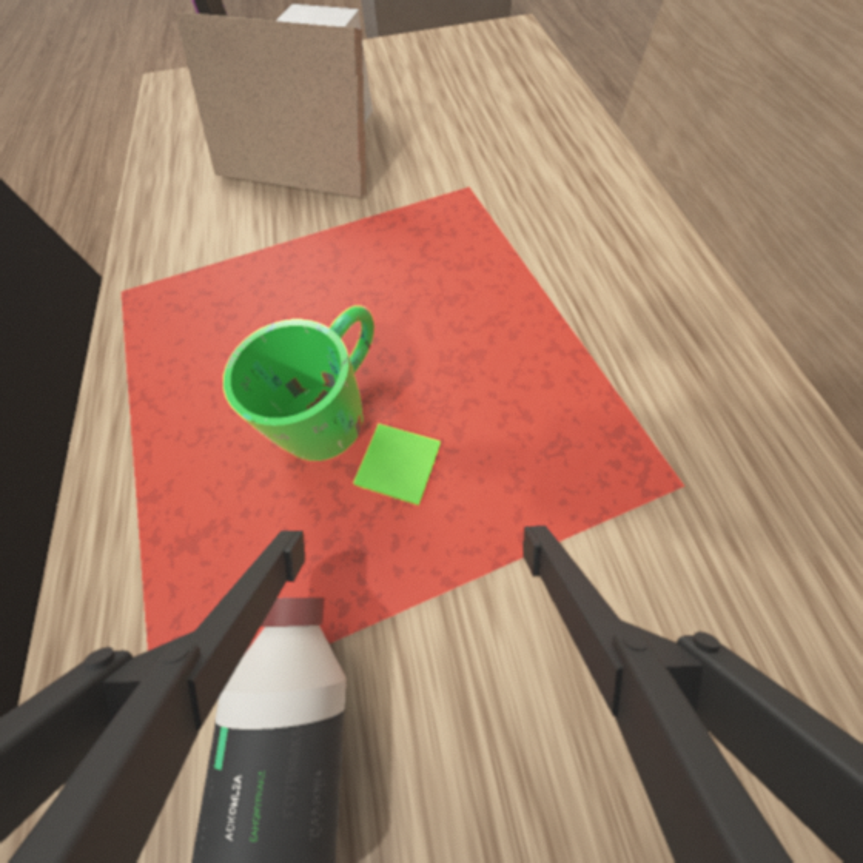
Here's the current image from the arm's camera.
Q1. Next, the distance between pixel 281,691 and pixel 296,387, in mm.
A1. 186

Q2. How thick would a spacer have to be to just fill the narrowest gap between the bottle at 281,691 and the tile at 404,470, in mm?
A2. 70

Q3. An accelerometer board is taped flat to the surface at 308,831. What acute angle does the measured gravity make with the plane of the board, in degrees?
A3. 38

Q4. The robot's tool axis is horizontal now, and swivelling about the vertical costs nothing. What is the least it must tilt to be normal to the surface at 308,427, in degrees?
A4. 1

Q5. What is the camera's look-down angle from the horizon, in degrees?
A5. 65

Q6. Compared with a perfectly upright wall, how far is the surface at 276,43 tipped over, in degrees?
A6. 24

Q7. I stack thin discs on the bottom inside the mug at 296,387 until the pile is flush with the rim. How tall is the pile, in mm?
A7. 63

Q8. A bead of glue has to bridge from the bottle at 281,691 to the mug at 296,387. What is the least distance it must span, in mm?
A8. 84

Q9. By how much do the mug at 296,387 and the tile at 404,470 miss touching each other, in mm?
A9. 11

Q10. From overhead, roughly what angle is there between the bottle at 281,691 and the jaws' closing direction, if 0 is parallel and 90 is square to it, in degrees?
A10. 90

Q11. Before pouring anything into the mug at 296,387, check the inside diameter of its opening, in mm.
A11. 63

